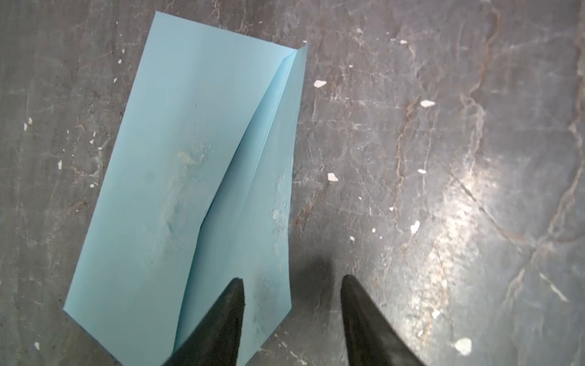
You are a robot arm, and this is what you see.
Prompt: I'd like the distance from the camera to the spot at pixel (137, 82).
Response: 0.146 m.

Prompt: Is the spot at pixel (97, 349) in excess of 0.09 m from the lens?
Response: Yes.

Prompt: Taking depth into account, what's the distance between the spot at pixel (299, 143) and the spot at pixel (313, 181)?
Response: 0.022 m.

